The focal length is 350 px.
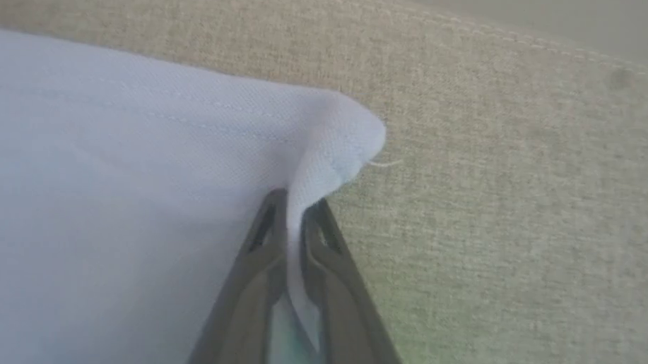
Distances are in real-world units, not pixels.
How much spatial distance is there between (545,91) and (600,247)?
57 mm

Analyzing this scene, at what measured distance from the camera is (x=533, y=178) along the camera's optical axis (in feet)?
0.421

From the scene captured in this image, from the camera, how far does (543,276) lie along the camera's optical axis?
0.123 m

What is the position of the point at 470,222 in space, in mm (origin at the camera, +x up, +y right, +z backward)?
(-13, 48, -122)

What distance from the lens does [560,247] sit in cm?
12.6

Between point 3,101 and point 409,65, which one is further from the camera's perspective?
point 409,65

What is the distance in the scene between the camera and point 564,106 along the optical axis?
134 mm

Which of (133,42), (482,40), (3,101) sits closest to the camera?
(3,101)

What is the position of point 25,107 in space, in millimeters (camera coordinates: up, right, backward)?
(22, -88, -91)

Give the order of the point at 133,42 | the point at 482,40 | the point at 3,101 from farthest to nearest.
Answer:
the point at 482,40, the point at 133,42, the point at 3,101

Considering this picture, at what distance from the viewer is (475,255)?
0.120 m

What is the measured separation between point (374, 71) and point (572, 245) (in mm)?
89

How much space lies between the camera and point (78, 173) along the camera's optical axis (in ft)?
0.302

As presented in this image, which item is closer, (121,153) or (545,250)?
(121,153)

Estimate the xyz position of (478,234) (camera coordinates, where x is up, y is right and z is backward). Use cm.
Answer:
(-1.7, 5.0, -12.2)

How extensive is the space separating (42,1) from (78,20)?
0.016 metres

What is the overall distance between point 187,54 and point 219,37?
0.043 feet

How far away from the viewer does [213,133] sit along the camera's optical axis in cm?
9.6

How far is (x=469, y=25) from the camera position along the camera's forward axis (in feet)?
0.433

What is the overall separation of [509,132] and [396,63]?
0.046m

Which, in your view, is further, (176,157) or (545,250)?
(545,250)

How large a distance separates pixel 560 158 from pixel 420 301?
0.072 metres

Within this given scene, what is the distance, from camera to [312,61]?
0.400 feet
